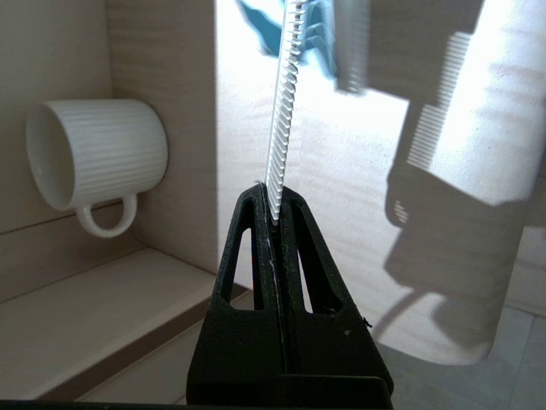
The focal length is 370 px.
> distance camera the surface at (32,41)
(in cm) Format: JSON
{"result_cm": 30.7}
> If I'm looking through this camera, how far away is the surface at (400,209)? (in cm) Format: JSON
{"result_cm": 23.6}
> Depth ordering question: the surface at (189,110) in front of the surface at (316,337) relative to the camera? Format: JSON
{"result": false}
